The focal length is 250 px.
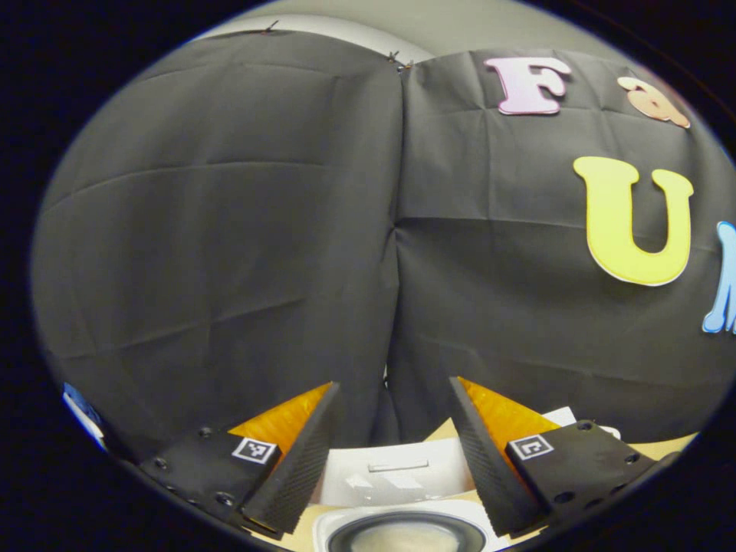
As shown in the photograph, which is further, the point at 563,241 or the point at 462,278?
the point at 462,278

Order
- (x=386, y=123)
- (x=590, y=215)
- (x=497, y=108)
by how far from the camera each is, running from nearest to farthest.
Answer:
(x=590, y=215)
(x=497, y=108)
(x=386, y=123)

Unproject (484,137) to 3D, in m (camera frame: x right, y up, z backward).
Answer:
(0.297, 0.424, -0.498)

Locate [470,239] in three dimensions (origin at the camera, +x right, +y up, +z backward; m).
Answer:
(0.259, 0.107, -0.577)

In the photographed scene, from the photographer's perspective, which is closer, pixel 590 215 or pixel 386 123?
pixel 590 215

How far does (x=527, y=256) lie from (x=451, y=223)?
221mm

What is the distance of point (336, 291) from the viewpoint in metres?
0.647

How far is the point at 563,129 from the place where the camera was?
34.3 cm

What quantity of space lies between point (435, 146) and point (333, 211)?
1.206 ft

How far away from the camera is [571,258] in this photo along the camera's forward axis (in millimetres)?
405

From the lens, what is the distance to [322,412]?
104 mm

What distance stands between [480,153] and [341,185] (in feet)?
1.254

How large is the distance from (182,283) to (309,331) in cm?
36.0

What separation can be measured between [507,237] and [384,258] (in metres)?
0.344

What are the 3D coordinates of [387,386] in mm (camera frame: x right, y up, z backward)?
(69, -497, -874)

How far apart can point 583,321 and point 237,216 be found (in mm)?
851

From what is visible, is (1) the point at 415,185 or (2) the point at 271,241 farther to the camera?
(1) the point at 415,185

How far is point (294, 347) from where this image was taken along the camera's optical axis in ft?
2.004

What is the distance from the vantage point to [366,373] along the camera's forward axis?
741 mm

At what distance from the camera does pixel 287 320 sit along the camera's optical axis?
0.594 meters

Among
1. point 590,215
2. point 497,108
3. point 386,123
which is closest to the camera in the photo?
point 590,215

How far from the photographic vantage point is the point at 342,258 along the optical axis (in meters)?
0.641

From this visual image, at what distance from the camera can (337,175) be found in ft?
1.941
